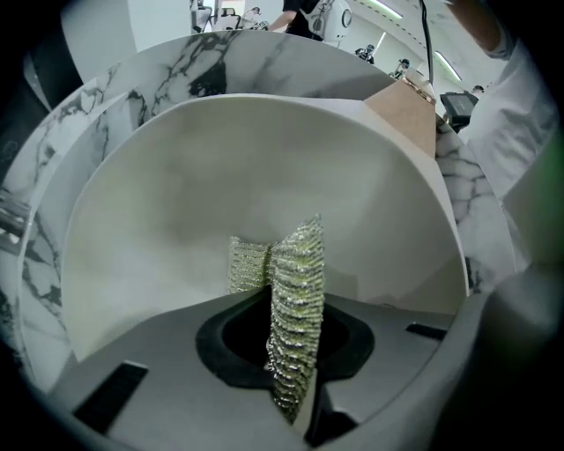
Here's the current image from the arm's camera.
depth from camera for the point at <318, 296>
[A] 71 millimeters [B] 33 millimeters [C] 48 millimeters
A
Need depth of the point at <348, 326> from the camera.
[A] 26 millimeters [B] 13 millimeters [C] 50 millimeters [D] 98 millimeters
C
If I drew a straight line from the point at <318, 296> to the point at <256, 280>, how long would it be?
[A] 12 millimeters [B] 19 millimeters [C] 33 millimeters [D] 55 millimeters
D
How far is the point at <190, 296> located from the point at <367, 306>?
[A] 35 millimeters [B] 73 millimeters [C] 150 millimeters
C
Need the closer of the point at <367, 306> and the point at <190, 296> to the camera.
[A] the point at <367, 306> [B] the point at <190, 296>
A
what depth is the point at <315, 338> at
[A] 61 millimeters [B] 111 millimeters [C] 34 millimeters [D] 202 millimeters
A
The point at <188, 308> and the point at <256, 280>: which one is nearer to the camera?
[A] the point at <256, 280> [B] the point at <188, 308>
B
